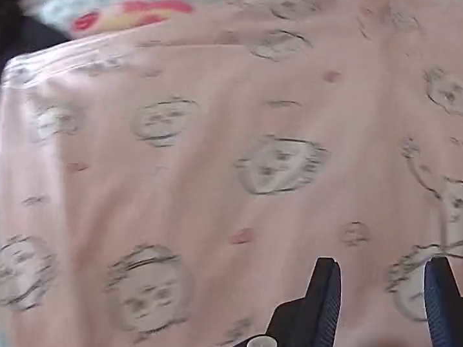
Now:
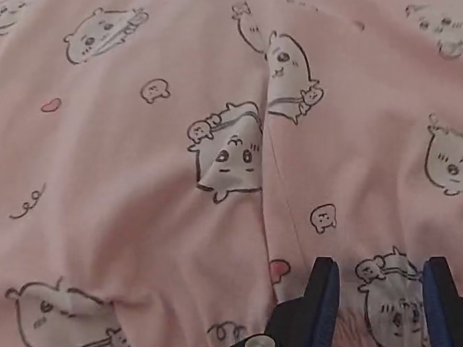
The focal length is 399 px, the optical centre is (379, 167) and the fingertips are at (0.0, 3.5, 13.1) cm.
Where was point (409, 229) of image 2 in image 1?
out of view
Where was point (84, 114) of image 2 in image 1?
[285, 252]
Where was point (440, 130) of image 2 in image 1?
out of view
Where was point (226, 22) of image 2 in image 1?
[399, 160]
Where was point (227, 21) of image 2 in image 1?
[400, 160]
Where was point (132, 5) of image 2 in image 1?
[304, 135]
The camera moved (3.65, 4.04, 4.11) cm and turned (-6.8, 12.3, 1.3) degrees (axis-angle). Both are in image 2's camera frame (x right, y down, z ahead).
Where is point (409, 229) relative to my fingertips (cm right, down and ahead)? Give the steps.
Match in image 1: out of view, so can't triangulate
Depth ≈ 13.9 cm
Right of the camera = (x - centre x) × depth / focal length = (409 - 379) × 13.9 / 399 = 1.0 cm
Down from the camera = (y - centre y) × depth / focal length = (229 - 167) × 13.9 / 399 = 2.2 cm
Offset = (right, down, depth) - fingertips = (1.0, 2.2, 13.9) - (0.0, 3.5, 13.1) = (1.0, -1.3, 0.8) cm
Between the fingers? maybe
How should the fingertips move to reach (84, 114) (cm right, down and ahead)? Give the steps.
Match in image 1: (285, 252)
Lens distortion: too large to triangulate
Depth ≈ 12.5 cm
Right of the camera ≈ -11.6 cm
Down from the camera ≈ -2.1 cm
Offset = (right, down, depth) - fingertips = (-11.6, -2.1, 12.5) - (0.0, 3.5, 13.1) = (-11.6, -5.6, -0.6) cm
Between the fingers? no
